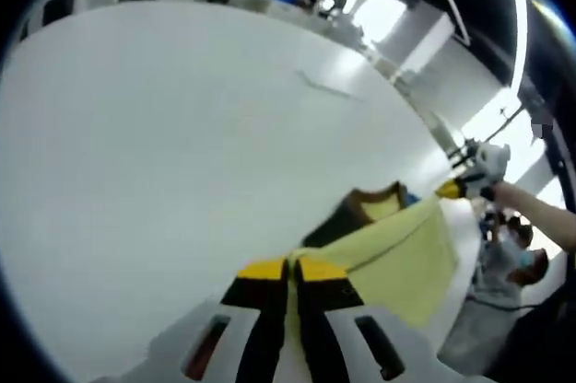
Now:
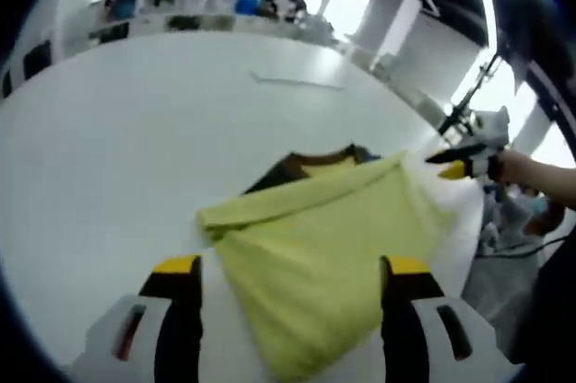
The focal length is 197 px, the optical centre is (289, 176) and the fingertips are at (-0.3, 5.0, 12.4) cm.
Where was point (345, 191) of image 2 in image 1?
[400, 239]
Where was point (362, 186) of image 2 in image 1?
[410, 234]
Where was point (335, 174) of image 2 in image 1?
[392, 219]
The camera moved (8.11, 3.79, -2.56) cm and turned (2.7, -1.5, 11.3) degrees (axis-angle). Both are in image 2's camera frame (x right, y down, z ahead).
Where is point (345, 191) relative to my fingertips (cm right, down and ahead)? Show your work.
Same point in image 1: (400, 239)
Lens distortion: too large to triangulate
Estimated depth ≈ 23.9 cm
Right of the camera ≈ 7.0 cm
Down from the camera ≈ 1.9 cm
Offset = (right, down, depth) − fingertips = (7.0, 1.9, 23.9) − (-0.3, 5.0, 12.4) = (7.3, -3.1, 11.5) cm
If I closed now, would that point be between the fingertips? no
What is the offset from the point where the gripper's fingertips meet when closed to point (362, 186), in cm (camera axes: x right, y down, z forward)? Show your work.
Same point in image 1: (410, 234)
Lens distortion: too large to triangulate
Estimated depth ≈ 25.7 cm
Right of the camera ≈ 10.0 cm
Down from the camera ≈ 1.3 cm
Offset = (right, down, depth) − fingertips = (10.0, 1.3, 25.7) − (-0.3, 5.0, 12.4) = (10.3, -3.7, 13.3) cm
If I closed now, would that point be between the fingertips? no
